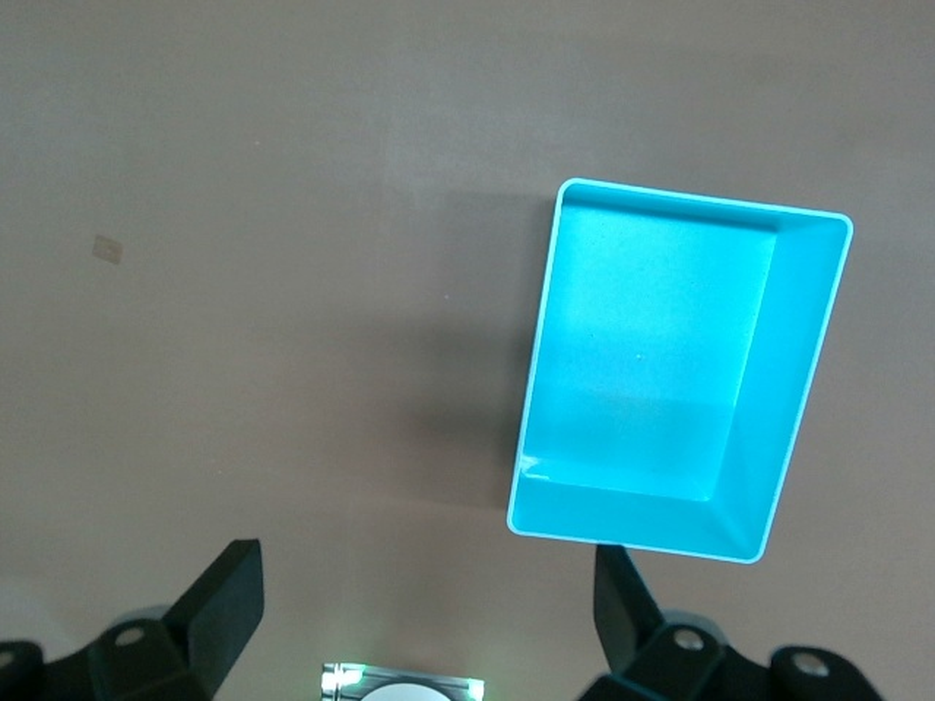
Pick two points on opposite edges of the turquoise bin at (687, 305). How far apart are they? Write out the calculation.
Physical span ≈ 25.1 cm
Opposite edges: (534, 351), (807, 393)
Span in pixels = √((807 - 534)² + (393 - 351)²) = 276 px
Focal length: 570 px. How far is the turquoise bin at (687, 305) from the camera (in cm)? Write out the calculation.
Distance from the camera = focal length · physical span / span in pixels = 570 · 25.1 / 276 = 51.8 cm
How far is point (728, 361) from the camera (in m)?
0.583
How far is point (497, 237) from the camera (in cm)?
56.2
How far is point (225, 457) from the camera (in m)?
0.626
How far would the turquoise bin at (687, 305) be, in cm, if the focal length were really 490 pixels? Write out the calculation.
Distance from the camera = focal length · physical span / span in pixels = 490 · 25.1 / 276 = 44.6 cm
